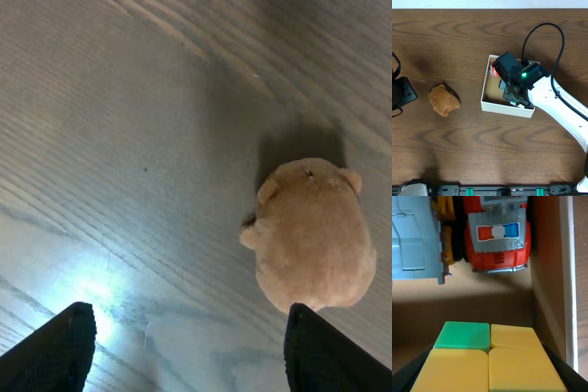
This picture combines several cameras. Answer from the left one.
Of the two, the brown plush toy seen at (315, 233) and the point at (33, 243), the one nearest the camera is the brown plush toy seen at (315, 233).
Depth comparison of the point at (147, 89) and the point at (267, 289): the farther is the point at (147, 89).
The point at (285, 117) lies at roughly 300 mm from the camera.
The point at (257, 108) sits 298 mm from the camera.
